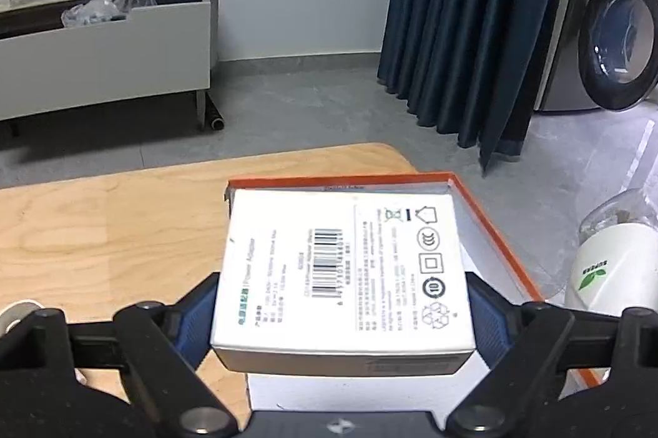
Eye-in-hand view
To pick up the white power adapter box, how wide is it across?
7.0 cm

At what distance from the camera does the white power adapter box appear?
12.8 cm

